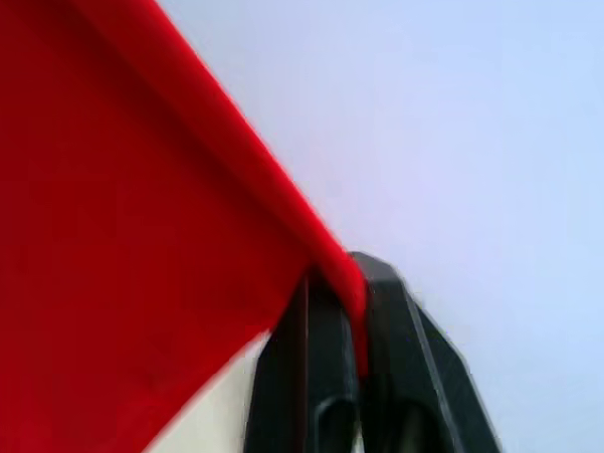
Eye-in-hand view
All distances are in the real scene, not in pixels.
Straight-line distance, pixel column 319, row 285 to pixel column 385, row 298: 0.5 inches.
Pixel column 385, row 298 appears at a camera distance of 2.6 inches.
Pixel column 417, row 344 lies at roughly 2.4 inches from the camera.
In camera coordinates, pixel column 461, row 364 has a depth of 2.4 inches.
Along the camera's viewing axis, pixel column 319, row 285 is 2.8 inches out.
From where the picture was taken, pixel column 314, row 320 is about 2.8 inches away.
